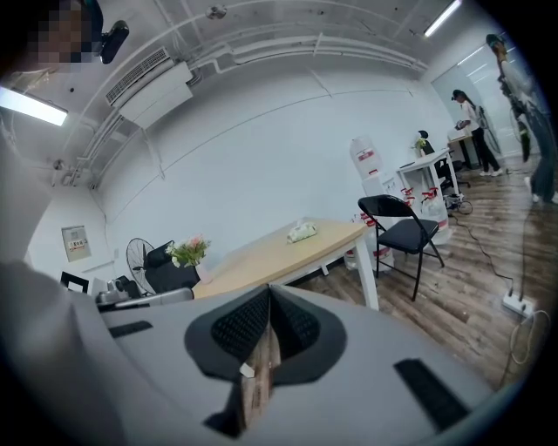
how far away is the spot at (386, 139) from the camera in this shot Answer: 1.37m
the spot at (221, 259) further than 0.7m from cam Answer: Yes
Along the viewing direction, how far away is the spot at (293, 145)? Answer: 1.39m
Can you tell how far the spot at (218, 204) is from the camera? Answer: 1.44m
I need to know: is the spot at (241, 192) over 2.5m from the camera? Answer: No
Is it more than 3m from the camera to the spot at (365, 120)? Answer: No
what is distance between the spot at (218, 204) and the spot at (221, 259) Answer: 0.65m
From the camera, how far is the spot at (289, 226)? Answer: 1.31m
